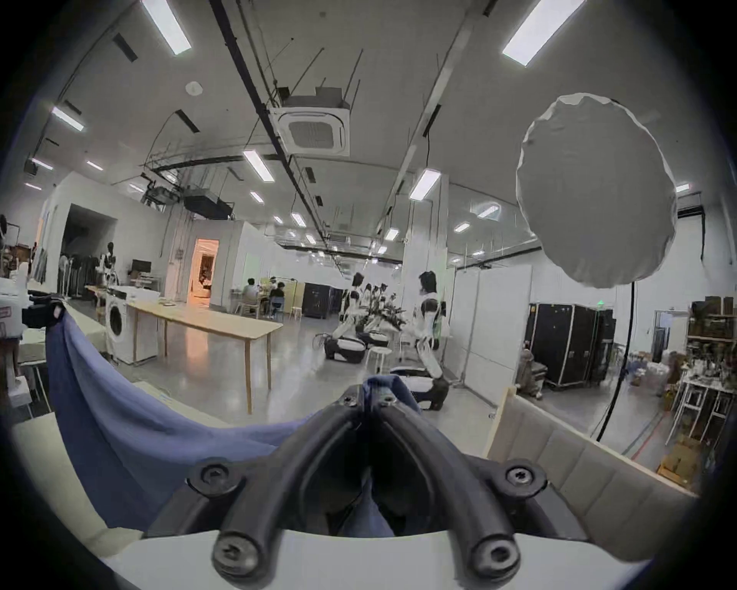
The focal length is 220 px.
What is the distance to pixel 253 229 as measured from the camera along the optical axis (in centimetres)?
661.8

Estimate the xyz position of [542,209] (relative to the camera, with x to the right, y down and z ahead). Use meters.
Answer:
(0.834, -0.412, 0.769)

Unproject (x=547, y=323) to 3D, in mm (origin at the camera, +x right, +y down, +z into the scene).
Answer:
(3179, 503, 3008)

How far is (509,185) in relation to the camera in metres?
5.014

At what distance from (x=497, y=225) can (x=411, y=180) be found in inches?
152.55

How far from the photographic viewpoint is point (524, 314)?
200.3 cm

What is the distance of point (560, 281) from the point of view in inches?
197.46

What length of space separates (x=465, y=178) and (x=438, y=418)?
20.218ft

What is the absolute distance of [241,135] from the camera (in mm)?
3813

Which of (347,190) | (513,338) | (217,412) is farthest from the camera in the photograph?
(347,190)

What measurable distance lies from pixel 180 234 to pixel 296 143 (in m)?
6.034

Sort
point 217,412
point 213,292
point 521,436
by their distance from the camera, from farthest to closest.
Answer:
point 213,292 → point 217,412 → point 521,436

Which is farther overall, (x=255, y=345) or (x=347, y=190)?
(x=347, y=190)

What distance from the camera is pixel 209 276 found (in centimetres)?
615.4

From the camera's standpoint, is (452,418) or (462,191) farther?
(462,191)

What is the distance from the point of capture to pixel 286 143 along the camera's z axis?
8.381 ft

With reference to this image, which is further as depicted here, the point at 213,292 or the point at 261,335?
the point at 213,292

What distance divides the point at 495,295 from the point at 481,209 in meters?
5.551

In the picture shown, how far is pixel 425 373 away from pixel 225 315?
237.8 centimetres

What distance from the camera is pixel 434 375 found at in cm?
226.2

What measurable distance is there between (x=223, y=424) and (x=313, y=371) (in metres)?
2.282

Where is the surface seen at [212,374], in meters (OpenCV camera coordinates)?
(-1.925, 0.976, 2.117)

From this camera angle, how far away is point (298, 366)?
3106 mm
